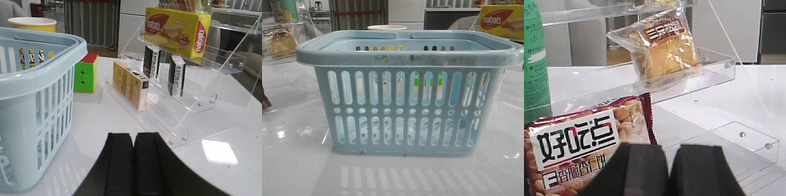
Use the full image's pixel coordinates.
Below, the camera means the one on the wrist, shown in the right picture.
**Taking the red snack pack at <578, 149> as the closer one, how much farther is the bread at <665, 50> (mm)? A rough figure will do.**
119

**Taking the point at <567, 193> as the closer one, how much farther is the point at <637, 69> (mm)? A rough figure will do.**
148

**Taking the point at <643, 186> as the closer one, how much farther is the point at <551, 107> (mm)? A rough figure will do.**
288

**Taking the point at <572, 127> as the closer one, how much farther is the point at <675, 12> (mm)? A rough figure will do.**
143

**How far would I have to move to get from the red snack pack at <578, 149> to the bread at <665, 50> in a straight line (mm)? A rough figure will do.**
177

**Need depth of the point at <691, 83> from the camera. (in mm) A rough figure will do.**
493

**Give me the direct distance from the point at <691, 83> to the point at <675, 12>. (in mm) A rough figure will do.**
94

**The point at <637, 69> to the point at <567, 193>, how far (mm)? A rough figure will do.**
198

